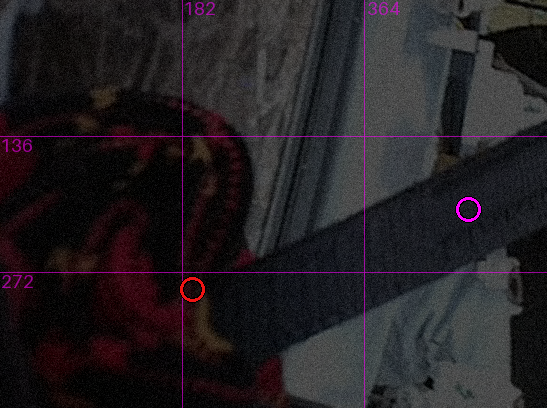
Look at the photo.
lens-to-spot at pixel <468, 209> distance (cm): 6.7
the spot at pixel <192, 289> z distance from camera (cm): 6.3
